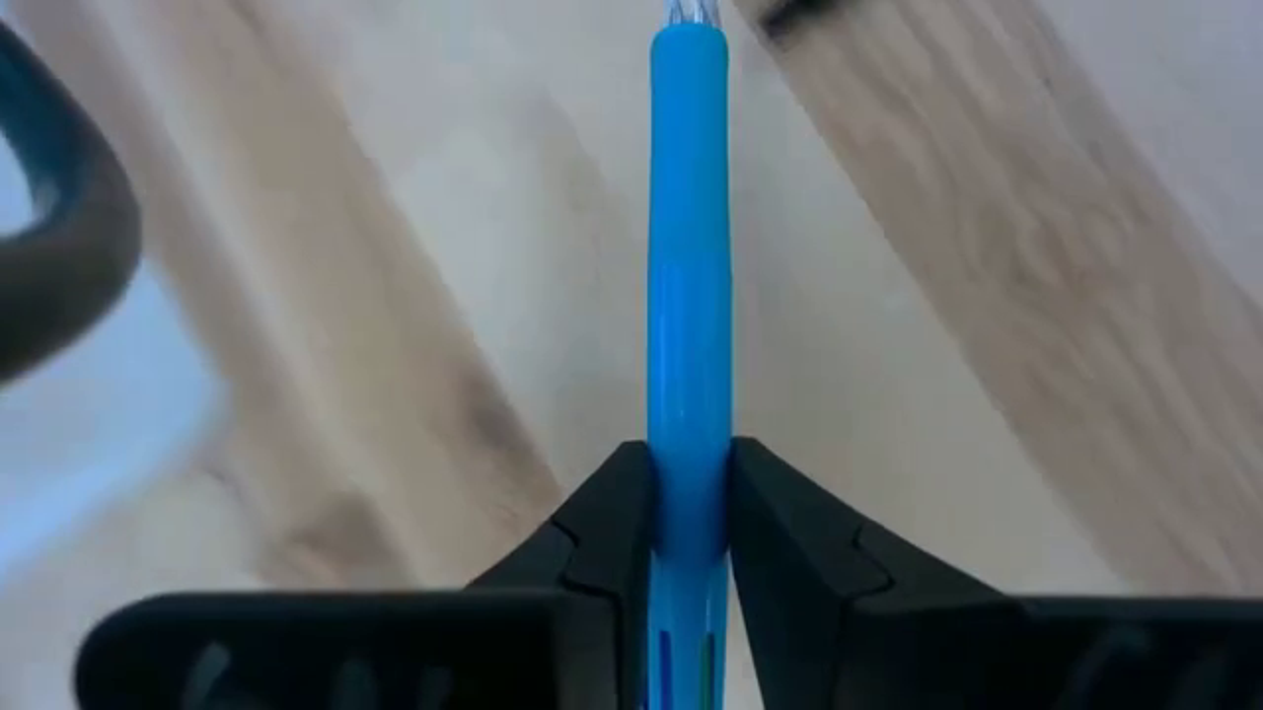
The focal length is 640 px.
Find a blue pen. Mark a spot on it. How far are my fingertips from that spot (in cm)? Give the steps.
Where the fingertips would meet: pixel (695, 474), depth ≈ 11.0 cm
Blue pen: pixel (691, 263), depth ≈ 9.8 cm
Ahead = object depth − fingertip depth = 9.8 − 11.0 = -1.2 cm
Right of the fingertips ≈ -0.2 cm
Down from the fingertips ≈ -3.4 cm
Total distance = √(ahead² + right² + down²) = √((-1.2)² + (-0.2)² + (-3.4)²) = 3.6 cm
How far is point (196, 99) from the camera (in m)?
0.16
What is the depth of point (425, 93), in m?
0.15
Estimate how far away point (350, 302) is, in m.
0.15
